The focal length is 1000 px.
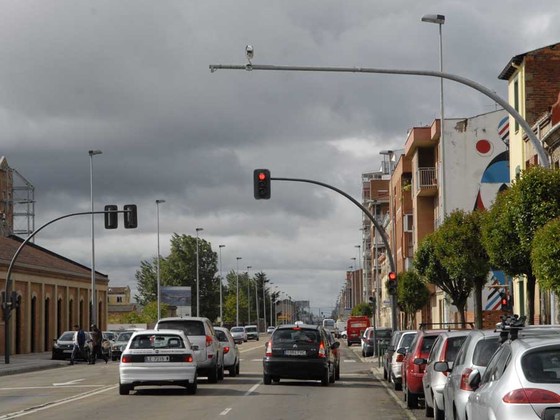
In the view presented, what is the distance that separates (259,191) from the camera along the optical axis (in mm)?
30119

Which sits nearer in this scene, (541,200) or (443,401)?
(443,401)

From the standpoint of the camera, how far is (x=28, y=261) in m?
64.5

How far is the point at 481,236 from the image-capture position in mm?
32206

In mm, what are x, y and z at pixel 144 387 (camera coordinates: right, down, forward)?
(-3693, 4834, 27208)

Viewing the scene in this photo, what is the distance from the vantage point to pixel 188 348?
77.2 feet

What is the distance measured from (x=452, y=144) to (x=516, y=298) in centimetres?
2250

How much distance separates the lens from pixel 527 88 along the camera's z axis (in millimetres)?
39418

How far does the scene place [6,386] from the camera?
29.1 meters

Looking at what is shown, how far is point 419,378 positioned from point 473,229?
48.7 ft

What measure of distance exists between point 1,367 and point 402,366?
2450cm

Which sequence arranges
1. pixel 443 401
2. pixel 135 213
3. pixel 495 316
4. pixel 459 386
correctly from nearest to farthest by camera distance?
1. pixel 459 386
2. pixel 443 401
3. pixel 135 213
4. pixel 495 316

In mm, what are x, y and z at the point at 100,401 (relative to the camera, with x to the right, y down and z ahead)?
(-3912, 4163, 21813)

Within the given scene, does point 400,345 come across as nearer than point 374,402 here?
No

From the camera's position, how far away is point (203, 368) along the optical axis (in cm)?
2845

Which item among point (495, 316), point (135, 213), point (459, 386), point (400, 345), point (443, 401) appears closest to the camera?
point (459, 386)

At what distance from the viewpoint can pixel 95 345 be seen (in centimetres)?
4842

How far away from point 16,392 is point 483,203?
134ft

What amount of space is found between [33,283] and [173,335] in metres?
43.1

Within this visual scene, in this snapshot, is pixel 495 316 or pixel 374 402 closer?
pixel 374 402

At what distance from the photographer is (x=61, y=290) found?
71873mm

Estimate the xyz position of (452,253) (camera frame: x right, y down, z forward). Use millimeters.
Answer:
(5693, 1442, 33319)

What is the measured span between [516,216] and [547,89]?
16.9 metres
